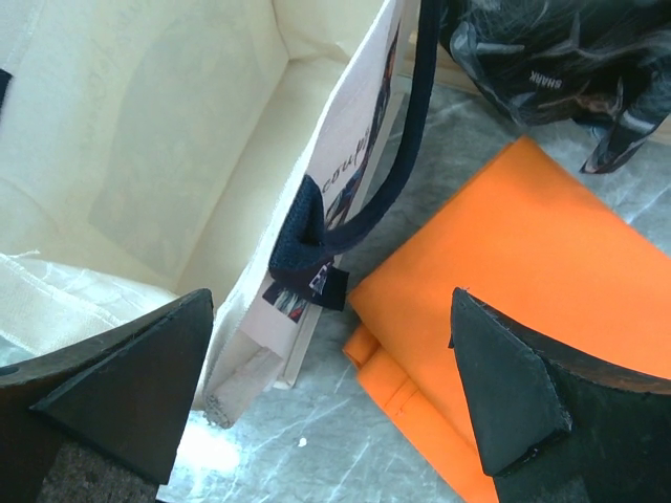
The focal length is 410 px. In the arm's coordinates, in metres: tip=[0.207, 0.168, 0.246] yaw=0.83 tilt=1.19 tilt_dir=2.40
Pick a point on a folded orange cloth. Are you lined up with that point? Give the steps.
Folded orange cloth: at (524, 232)
Spot straight below the gripper: (339, 350)
Error right in the image ~ 0.169 m
Error up in the image ~ 0.101 m
Image right, in the arm's axes = (cos(yaw), sin(yaw)) = (cos(0.83), sin(0.83)) = (0.675, 0.738)
Image up, in the arm's axes = (-sin(yaw), cos(yaw)) = (-0.738, 0.675)
Move = error right * image right + error up * image up = 0.169 * (0.675, 0.738) + 0.101 * (-0.738, 0.675) = (0.040, 0.193) m
Target = tip + move = (0.207, 0.168) + (0.040, 0.193) = (0.247, 0.361) m
Distance to move = sqrt(0.040**2 + 0.193**2) = 0.197 m
Lined up (within 0.02 m)? 0.197 >= 0.02, so no
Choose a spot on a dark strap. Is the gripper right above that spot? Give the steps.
Dark strap: at (415, 135)
Spot straight below the gripper: (339, 350)
Error right in the image ~ 0.051 m
Error up in the image ~ 0.121 m
Image right, in the arm's axes = (cos(yaw), sin(yaw)) = (cos(0.83), sin(0.83)) = (0.675, 0.738)
Image up, in the arm's axes = (-sin(yaw), cos(yaw)) = (-0.738, 0.675)
Move = error right * image right + error up * image up = 0.051 * (0.675, 0.738) + 0.121 * (-0.738, 0.675) = (-0.055, 0.119) m
Target = tip + move = (0.207, 0.168) + (-0.055, 0.119) = (0.152, 0.287) m
Distance to move = sqrt((-0.055)**2 + 0.119**2) = 0.131 m
Lined up (within 0.02 m)? 0.131 >= 0.02, so no
